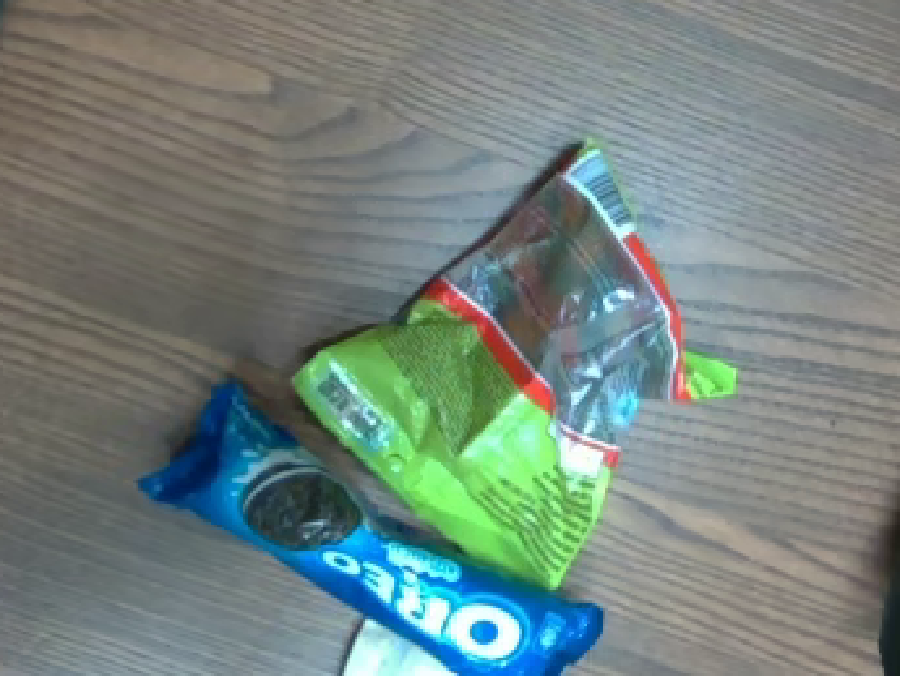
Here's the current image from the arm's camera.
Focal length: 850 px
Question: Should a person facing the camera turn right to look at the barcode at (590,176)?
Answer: No

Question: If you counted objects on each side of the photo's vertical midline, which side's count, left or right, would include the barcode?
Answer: Right

